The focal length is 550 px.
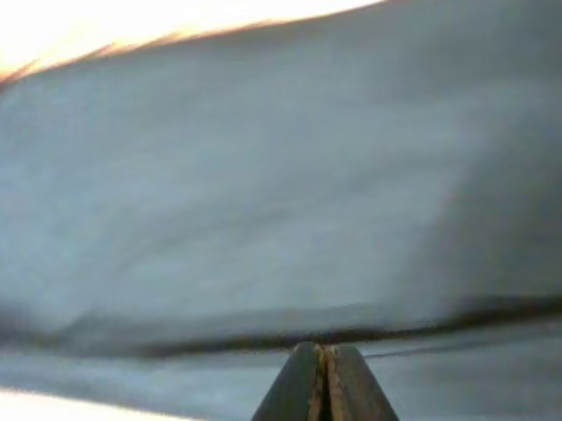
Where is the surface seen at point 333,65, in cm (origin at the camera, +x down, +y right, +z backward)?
(-4.0, 1.5, -14.8)

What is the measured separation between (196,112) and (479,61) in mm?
91

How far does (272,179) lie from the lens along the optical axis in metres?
0.175

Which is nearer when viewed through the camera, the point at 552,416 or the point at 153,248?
the point at 552,416

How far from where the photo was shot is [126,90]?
0.190m

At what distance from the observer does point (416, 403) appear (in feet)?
0.587

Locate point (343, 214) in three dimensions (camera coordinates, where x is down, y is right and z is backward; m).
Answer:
(0.001, 0.020, -0.169)

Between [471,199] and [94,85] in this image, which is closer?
[471,199]

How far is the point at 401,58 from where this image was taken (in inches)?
5.43

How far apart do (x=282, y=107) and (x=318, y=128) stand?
0.013 meters

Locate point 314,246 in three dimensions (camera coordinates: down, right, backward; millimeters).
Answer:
(12, 11, -180)

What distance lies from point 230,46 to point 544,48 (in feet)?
0.286

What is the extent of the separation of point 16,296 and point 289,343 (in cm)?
14.9

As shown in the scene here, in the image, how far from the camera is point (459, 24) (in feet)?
0.418

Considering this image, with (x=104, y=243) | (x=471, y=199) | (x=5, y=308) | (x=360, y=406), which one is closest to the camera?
(x=360, y=406)

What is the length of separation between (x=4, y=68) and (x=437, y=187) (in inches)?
6.75

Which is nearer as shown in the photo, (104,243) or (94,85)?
(94,85)

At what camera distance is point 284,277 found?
191mm

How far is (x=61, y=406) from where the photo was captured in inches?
11.94

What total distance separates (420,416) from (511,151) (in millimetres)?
94

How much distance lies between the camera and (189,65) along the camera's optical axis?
173 millimetres

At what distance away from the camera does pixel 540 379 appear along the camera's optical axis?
0.155 m

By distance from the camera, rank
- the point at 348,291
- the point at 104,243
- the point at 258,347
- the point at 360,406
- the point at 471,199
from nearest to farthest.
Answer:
the point at 360,406 → the point at 471,199 → the point at 348,291 → the point at 258,347 → the point at 104,243
